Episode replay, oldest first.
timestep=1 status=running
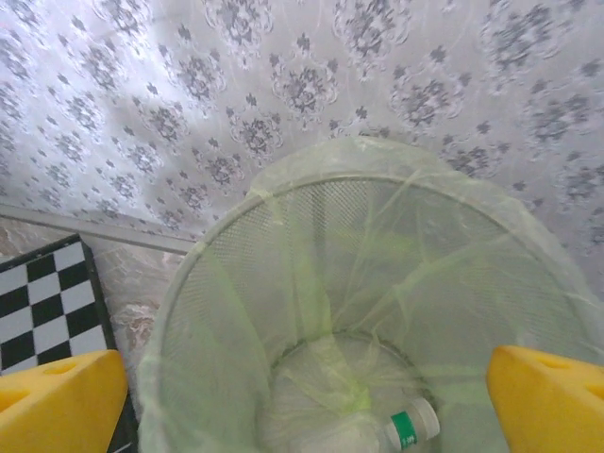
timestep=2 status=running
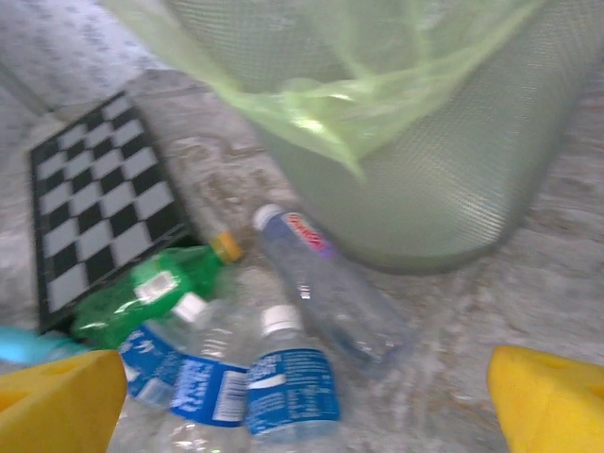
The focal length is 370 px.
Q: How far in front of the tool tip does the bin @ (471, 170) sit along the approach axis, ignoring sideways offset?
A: 11 centimetres
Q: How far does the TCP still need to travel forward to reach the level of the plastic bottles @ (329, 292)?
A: 16 centimetres
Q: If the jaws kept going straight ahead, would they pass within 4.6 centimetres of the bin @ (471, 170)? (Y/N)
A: N
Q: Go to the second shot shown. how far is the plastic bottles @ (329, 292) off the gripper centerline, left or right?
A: Right by 2 centimetres
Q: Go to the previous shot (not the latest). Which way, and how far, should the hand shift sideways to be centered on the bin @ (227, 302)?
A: Left by 6 centimetres
